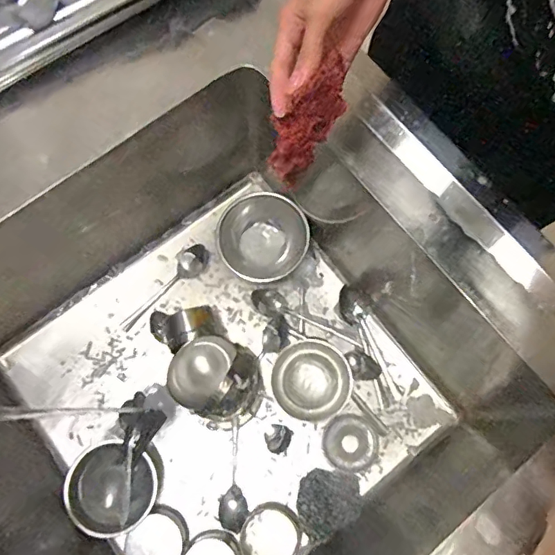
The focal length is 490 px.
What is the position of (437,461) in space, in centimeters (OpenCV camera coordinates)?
(21.1, 24.4, 65.5)

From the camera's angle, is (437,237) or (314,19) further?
(437,237)

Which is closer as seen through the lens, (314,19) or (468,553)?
(314,19)

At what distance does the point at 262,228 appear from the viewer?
798 mm

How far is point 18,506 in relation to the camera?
0.64 meters

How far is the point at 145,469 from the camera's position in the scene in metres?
0.68

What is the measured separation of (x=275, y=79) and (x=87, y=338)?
50.9 centimetres

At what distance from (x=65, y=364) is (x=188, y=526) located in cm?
29.4

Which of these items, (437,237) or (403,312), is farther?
(403,312)

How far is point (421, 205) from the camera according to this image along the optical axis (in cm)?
53.3

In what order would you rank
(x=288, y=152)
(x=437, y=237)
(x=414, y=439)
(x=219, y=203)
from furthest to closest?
(x=219, y=203)
(x=414, y=439)
(x=437, y=237)
(x=288, y=152)

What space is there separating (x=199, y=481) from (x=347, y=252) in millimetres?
404

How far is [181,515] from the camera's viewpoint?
69.1 cm

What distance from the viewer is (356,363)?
0.74 meters

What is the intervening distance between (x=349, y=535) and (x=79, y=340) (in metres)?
0.47

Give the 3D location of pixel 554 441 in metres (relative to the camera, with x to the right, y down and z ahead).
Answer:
(0.257, 0.152, 0.458)

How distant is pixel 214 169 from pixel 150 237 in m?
0.15

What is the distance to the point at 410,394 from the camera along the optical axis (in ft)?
2.42

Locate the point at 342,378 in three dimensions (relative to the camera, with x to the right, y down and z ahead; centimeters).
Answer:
(9.2, 14.3, 70.4)

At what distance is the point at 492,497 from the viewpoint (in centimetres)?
45.3

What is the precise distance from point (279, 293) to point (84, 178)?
0.34 meters

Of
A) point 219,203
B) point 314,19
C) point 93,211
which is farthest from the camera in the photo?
point 219,203

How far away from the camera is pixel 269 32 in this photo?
0.65 meters
